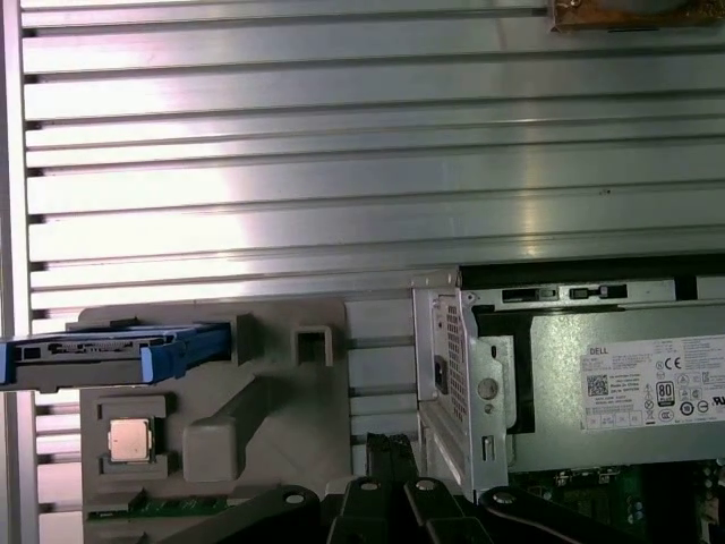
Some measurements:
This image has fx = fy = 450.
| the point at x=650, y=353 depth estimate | 22 cm |
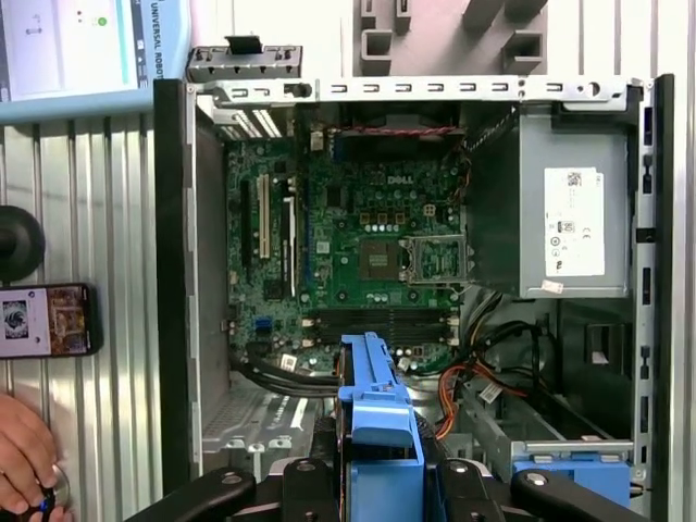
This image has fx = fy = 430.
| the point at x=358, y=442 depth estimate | 13 cm |
